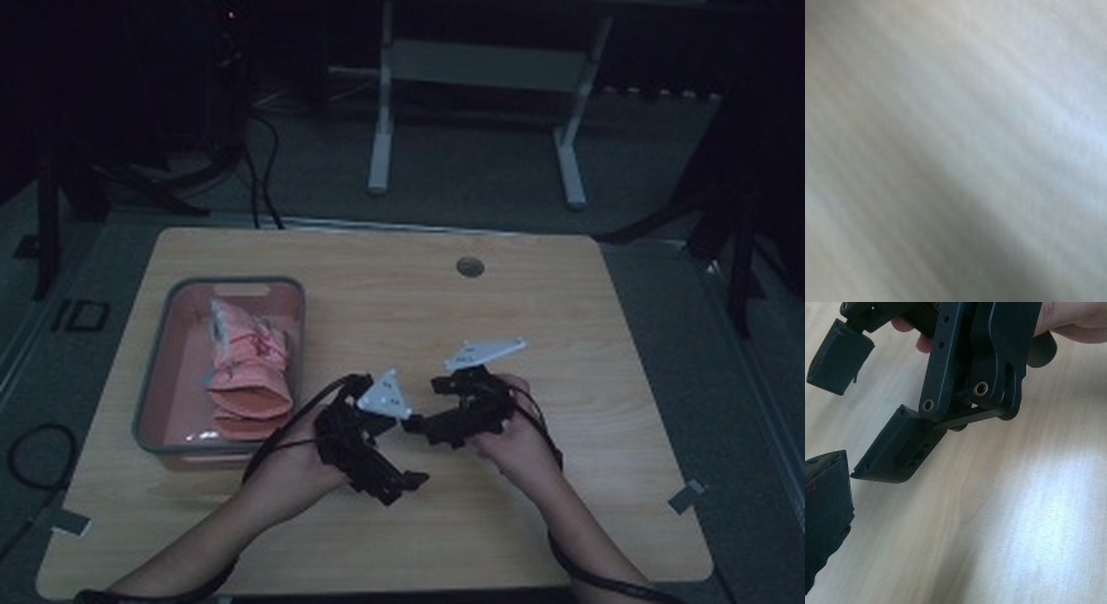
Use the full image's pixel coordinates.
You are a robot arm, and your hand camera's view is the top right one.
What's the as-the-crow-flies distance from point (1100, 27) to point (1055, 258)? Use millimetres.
Around 82 mm.
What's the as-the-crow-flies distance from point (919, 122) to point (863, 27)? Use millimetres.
Around 50 mm.
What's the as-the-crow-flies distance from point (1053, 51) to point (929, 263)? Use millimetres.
Around 82 mm.
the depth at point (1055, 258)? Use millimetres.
Around 162 mm.
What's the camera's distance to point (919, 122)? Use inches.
Around 7.5 in.
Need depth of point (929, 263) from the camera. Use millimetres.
Around 168 mm.
